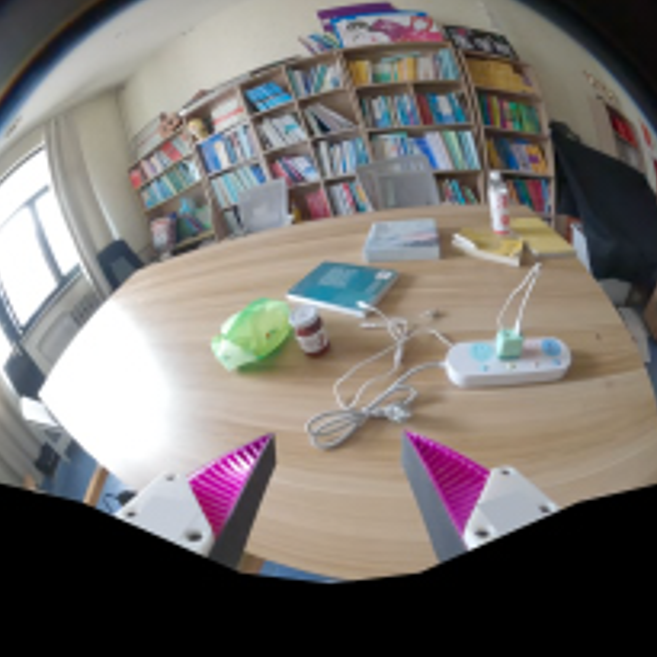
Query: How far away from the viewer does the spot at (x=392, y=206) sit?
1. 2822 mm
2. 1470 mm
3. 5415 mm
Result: 2
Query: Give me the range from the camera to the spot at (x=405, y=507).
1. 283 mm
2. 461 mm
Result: 1
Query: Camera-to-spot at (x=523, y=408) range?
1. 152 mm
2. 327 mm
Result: 2
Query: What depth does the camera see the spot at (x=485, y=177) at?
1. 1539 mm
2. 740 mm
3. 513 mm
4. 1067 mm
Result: 1
